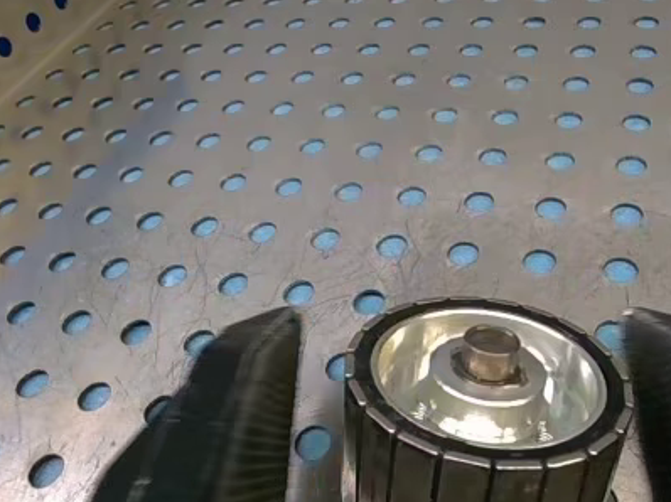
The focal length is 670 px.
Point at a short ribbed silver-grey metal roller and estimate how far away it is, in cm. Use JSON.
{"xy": [488, 411], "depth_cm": 8.6}
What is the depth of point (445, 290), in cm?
12.9
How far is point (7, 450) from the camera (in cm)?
12.0
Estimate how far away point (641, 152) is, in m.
0.15
